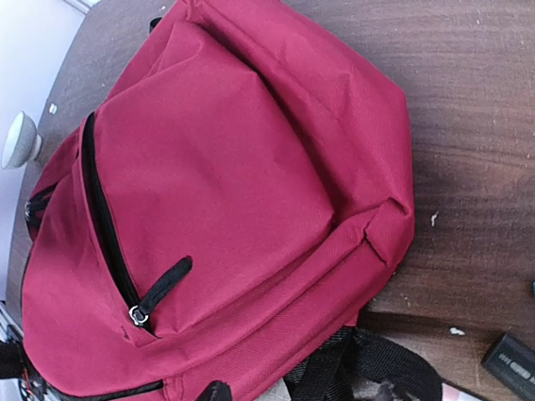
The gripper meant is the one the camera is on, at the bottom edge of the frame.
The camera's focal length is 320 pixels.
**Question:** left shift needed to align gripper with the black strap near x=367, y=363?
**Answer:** no

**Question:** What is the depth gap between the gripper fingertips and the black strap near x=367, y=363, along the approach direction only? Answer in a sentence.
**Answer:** Depth-wise, along the approach, the black strap near x=367, y=363 lies in front of the fingers by 4.9 centimeters.

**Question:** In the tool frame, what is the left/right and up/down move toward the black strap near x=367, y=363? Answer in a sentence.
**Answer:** The sideways and vertical offset from the gripper's axis to the black strap near x=367, y=363 is 3.5 centimeters right and 4.0 centimeters down.

